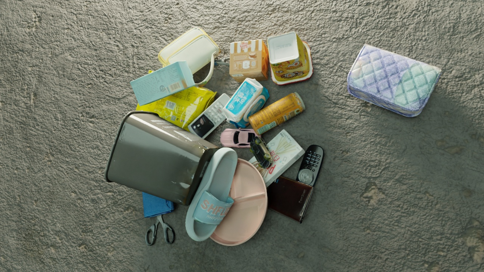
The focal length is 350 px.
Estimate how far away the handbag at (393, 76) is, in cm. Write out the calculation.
Opposite edges: (352, 64), (430, 95)
Real span across the view ≈ 20.6 cm
Apparent span = √((430 − 352)² + (95 − 64)²) = 84 px
Depth = focal length × real span / apparent span = 350 × 20.6 / 84 = 85.8 cm
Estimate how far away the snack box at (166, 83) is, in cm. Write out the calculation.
Opposite edges: (134, 93), (190, 70)
Real span across the view ≈ 17.1 cm
Apparent span = √((190 − 134)² + (93 − 70)²) = 61 px
Depth = focal length × real span / apparent span = 350 × 17.1 / 61 = 98.1 cm
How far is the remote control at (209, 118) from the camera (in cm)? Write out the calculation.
Opposite edges: (192, 133), (230, 97)
Real span across the view ≈ 14.7 cm
Apparent span = √((230 − 192)² + (133 − 97)²) = 52 px
Depth = focal length × real span / apparent span = 350 × 14.7 / 52 = 98.9 cm
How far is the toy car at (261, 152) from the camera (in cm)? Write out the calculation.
Opposite edges: (252, 138), (269, 166)
Real span across the view ≈ 8.6 cm
Apparent span = √((269 − 252)² + (166 − 138)²) = 33 px
Depth = focal length × real span / apparent span = 350 × 8.6 / 33 = 91.2 cm
